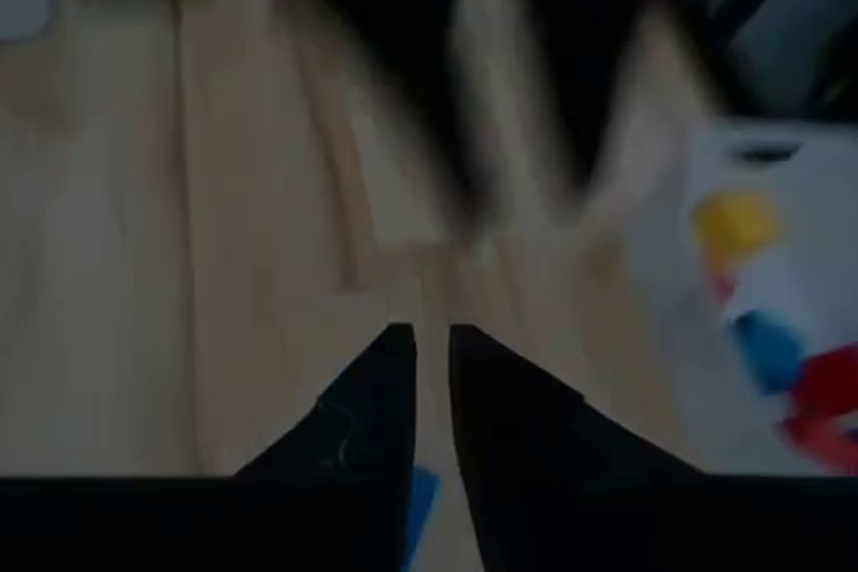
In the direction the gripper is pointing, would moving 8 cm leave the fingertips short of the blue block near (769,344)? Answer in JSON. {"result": true}
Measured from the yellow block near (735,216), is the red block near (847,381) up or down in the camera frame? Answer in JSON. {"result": "down"}
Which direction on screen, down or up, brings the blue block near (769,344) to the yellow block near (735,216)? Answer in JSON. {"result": "up"}
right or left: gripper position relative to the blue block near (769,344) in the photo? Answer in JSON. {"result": "left"}
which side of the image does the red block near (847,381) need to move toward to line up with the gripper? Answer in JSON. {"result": "left"}
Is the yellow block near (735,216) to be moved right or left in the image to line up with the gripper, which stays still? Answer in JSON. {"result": "left"}
